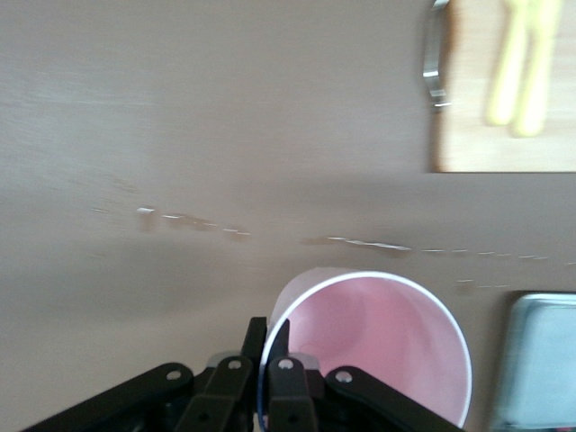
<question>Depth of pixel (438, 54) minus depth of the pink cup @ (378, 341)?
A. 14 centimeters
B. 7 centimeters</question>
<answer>A</answer>
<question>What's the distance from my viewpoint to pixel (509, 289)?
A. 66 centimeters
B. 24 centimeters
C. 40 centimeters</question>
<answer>C</answer>
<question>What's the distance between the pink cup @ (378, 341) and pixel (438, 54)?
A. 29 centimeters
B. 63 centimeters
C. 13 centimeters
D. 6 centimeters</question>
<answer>A</answer>
